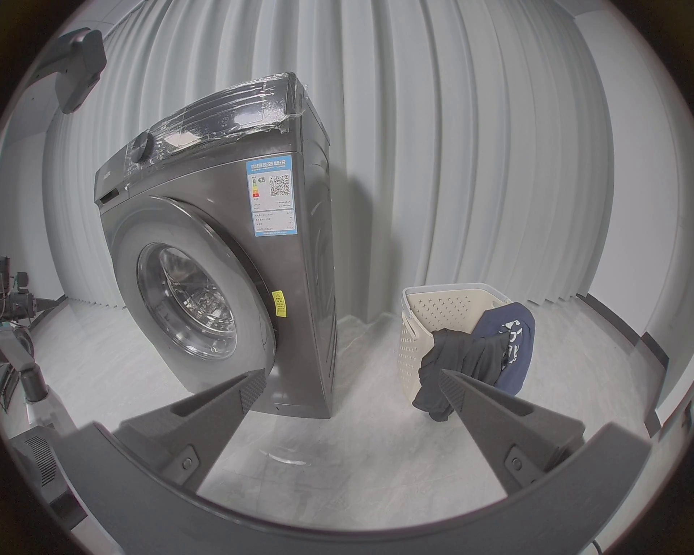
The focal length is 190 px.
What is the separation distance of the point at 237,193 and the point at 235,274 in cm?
11.9

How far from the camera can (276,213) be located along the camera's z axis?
0.816ft

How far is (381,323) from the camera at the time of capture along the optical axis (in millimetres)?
987

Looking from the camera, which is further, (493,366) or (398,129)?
(398,129)

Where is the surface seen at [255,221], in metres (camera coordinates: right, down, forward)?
(-0.135, -0.082, 0.253)

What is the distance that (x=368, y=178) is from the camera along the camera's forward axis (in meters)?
0.68

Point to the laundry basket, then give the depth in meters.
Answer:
(448, 307), 0.663 meters

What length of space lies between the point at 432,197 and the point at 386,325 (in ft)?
2.16

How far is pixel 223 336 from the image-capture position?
1.423 ft

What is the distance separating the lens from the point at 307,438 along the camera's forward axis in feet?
1.55

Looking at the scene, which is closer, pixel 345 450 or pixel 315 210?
pixel 315 210

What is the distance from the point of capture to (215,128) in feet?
0.60

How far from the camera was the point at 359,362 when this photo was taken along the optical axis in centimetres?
75.9

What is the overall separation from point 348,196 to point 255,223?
60.3 centimetres

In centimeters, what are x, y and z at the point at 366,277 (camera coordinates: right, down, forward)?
(8.8, 0.0, 86.3)

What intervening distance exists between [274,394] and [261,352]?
242mm

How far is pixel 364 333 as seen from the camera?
3.023ft

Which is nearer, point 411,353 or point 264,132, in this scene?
point 264,132
